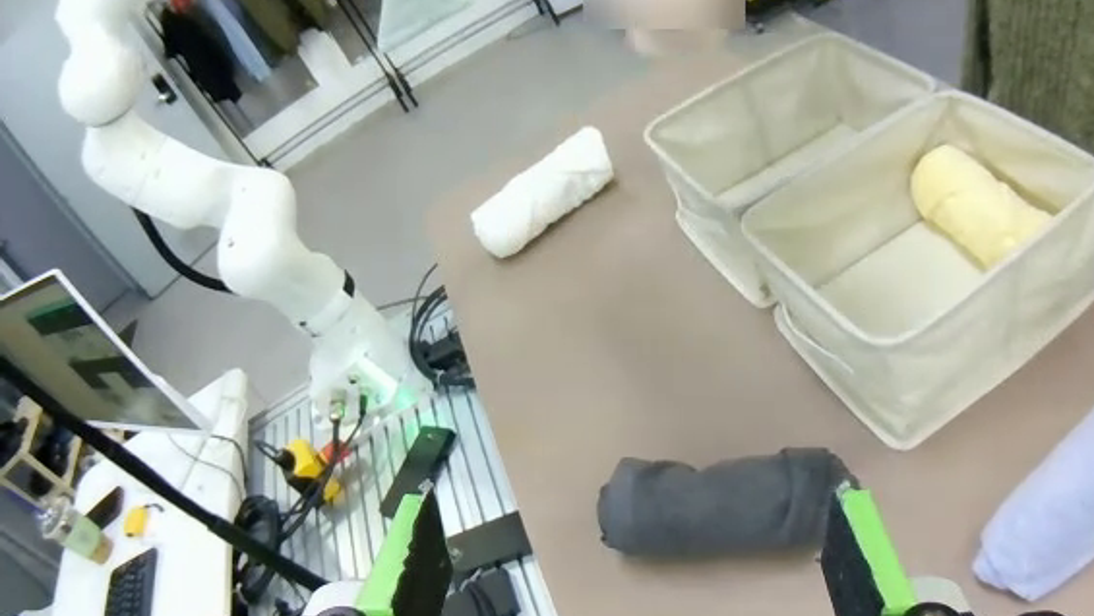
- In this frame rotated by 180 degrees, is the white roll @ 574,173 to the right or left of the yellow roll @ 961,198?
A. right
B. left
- A. right
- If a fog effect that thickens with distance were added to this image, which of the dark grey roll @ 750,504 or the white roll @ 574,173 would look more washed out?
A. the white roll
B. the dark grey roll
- A. the white roll
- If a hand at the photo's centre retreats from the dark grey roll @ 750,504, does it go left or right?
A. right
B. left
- B. left
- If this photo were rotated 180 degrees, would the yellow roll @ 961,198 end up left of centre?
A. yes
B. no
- A. yes
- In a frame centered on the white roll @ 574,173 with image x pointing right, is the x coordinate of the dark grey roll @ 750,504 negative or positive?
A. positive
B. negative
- A. positive
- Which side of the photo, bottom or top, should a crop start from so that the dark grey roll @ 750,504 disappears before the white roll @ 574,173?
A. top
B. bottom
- B. bottom
